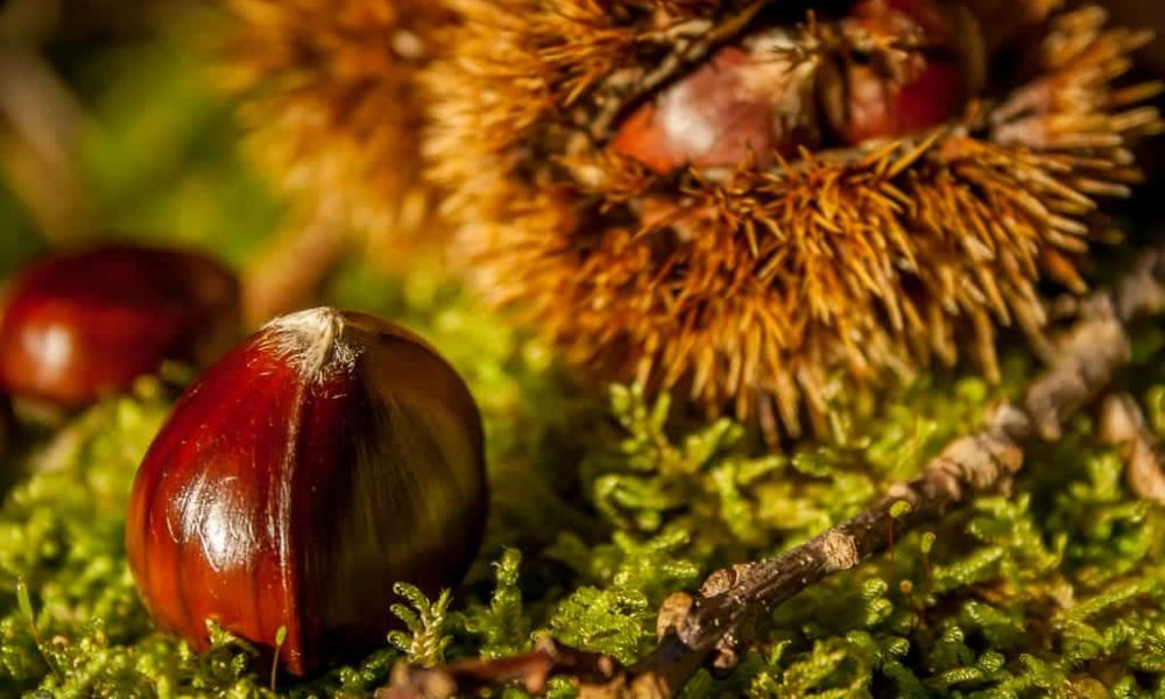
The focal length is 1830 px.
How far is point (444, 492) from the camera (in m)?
0.146
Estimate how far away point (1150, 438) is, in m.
0.167
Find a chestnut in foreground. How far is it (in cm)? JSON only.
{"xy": [308, 489], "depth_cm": 14.0}
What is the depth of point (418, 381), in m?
0.147
